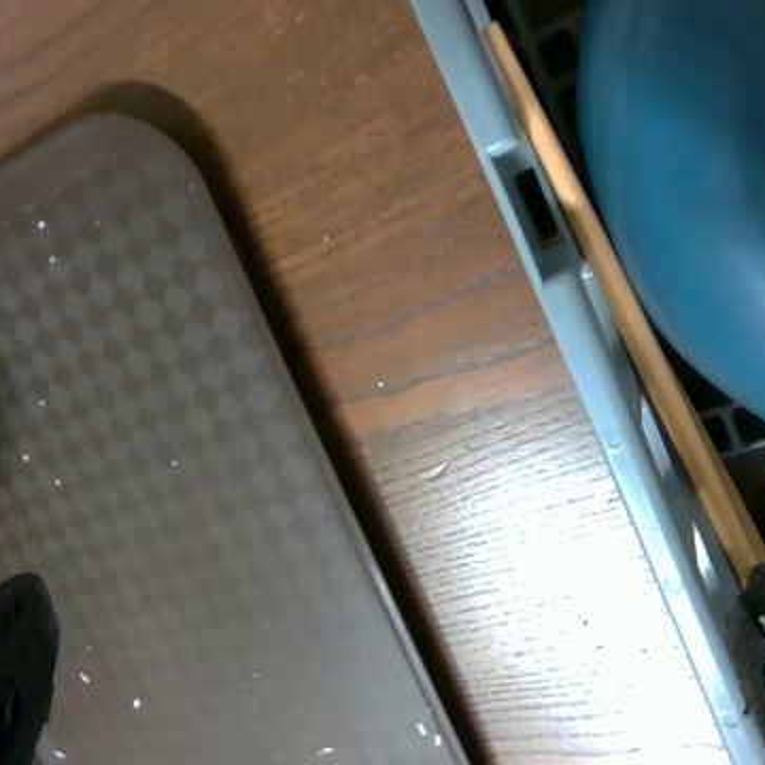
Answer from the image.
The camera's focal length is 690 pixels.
Forward distance along the tool axis, fingertips to the thin wooden stick @ column 717, row 489? (Unit: centimetres) 9.0 centimetres.
Left of the end effector or right of it, where's the thin wooden stick @ column 717, row 489? Right.
